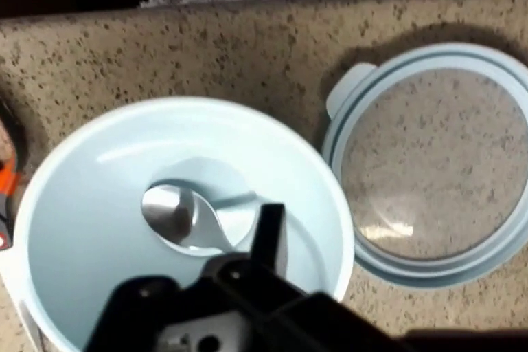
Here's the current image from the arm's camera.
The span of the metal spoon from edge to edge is 3.8 cm.
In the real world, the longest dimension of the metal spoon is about 5.9 cm.
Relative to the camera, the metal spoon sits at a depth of 33.6 cm.
